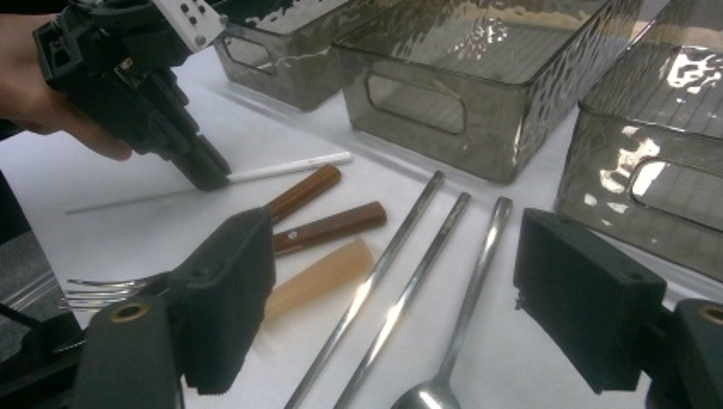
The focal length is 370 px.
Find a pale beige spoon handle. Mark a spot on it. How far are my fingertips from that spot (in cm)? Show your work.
Where the fingertips would meet: pixel (390, 226), depth ≈ 11.2 cm
Pale beige spoon handle: pixel (347, 263), depth ≈ 21.9 cm
Forward = object depth - fingertip depth = 21.9 - 11.2 = 10.7 cm
Right of the fingertips ≈ -1.7 cm
Down from the fingertips ≈ 2.8 cm
Total distance = √(forward² + right² + down²) = √(10.7² + (-1.7)² + 2.8²) = 11.2 cm
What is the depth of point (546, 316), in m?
0.088
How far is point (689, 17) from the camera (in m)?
0.314
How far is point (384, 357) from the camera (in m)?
0.186
